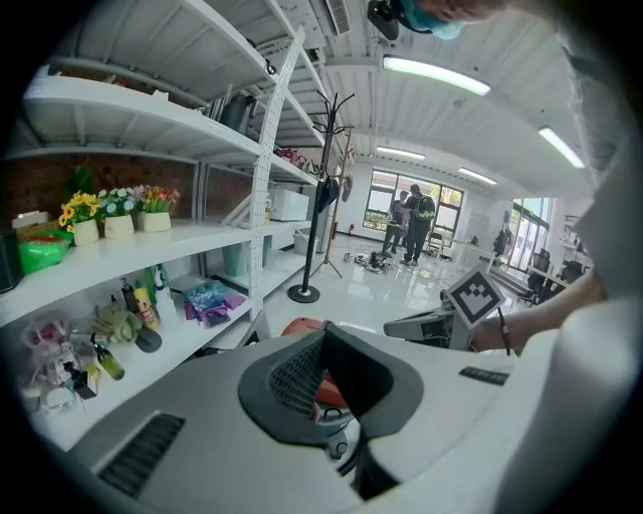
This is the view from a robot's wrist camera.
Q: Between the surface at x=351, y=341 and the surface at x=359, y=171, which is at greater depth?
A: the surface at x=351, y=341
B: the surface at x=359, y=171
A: B
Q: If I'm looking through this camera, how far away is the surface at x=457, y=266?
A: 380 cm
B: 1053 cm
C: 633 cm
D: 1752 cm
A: A
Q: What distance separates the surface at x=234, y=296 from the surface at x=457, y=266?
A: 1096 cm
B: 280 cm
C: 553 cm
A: C
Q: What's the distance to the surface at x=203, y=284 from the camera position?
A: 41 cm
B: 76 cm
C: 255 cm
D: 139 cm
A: B
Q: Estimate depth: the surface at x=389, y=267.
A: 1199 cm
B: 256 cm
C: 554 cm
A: B
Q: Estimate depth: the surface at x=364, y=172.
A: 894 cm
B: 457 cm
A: B
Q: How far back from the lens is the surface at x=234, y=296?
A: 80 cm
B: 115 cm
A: A
